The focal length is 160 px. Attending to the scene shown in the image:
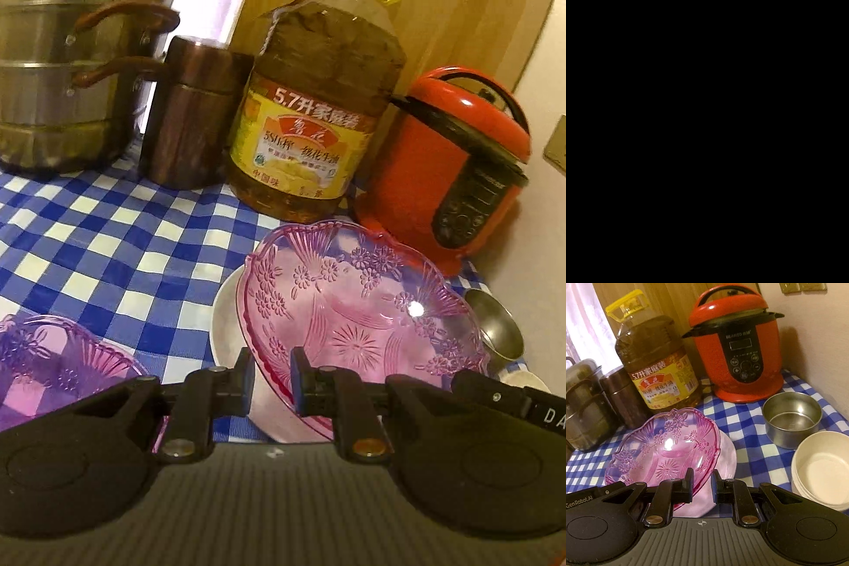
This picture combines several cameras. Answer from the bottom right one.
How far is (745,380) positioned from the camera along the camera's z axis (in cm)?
34.6

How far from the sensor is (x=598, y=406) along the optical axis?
448mm

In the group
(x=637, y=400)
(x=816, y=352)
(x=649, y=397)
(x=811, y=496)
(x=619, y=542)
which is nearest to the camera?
(x=619, y=542)

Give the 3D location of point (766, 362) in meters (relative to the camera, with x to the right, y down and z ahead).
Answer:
(0.130, -0.137, 0.324)

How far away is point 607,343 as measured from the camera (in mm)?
1126

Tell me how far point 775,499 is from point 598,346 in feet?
5.423

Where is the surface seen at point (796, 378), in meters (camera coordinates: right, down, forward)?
(0.261, -0.137, 0.412)

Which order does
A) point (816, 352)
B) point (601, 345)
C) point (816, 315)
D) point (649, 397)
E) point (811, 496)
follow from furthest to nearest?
point (601, 345)
point (649, 397)
point (816, 352)
point (816, 315)
point (811, 496)

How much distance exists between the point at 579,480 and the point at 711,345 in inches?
20.67

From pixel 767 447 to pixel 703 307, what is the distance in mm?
317

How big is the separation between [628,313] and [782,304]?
1.350ft

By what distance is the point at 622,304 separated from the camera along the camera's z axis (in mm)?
261

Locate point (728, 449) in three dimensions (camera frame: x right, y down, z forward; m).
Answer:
(0.034, 0.039, 0.252)

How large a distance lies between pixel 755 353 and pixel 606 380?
16.16 inches

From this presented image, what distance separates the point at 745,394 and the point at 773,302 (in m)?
0.326

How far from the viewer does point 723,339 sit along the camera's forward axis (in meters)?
0.294

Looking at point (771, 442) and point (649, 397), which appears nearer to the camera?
point (771, 442)

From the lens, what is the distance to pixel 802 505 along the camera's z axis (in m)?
0.059

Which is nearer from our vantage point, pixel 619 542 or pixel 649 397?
pixel 619 542

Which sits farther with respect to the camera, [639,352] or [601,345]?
[601,345]

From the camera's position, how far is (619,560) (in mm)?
30

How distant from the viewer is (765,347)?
0.303 meters

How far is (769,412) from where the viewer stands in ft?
1.005
